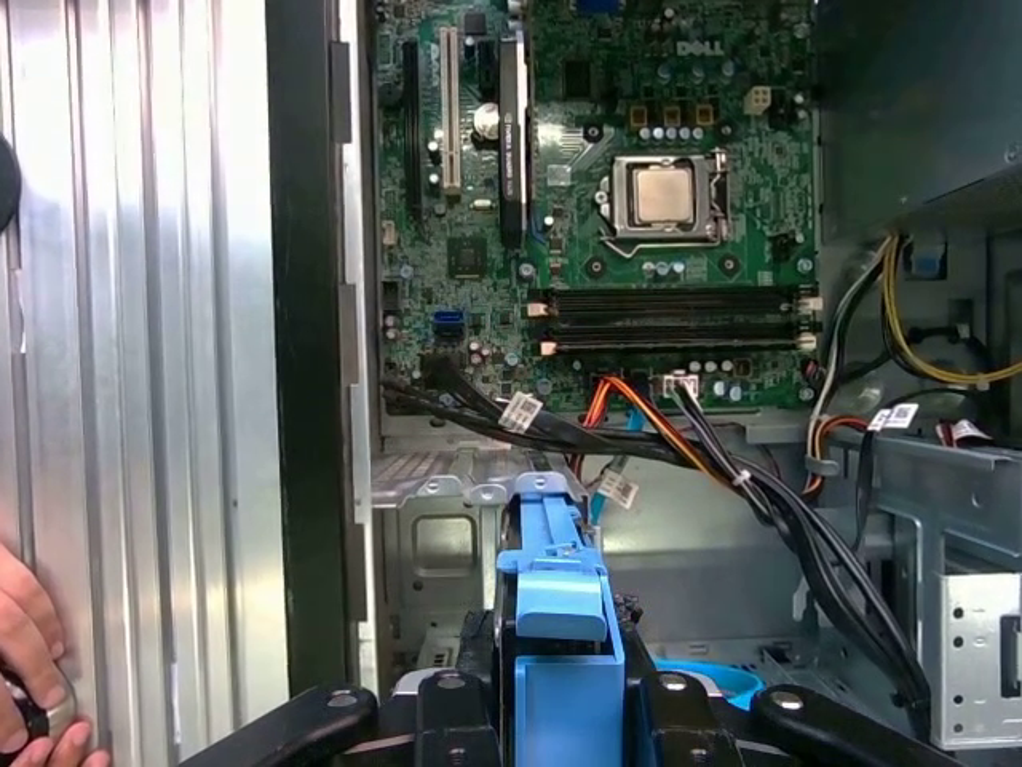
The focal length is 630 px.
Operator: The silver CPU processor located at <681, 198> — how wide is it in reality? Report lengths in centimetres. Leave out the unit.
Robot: 4.7
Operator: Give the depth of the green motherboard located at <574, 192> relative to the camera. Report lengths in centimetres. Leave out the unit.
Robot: 35.2
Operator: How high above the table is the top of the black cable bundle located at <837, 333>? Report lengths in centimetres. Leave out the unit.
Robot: 2.9
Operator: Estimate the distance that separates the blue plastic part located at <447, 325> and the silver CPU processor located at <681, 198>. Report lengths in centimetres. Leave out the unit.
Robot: 14.7
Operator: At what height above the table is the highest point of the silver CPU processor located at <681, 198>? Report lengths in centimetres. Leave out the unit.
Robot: 2.2
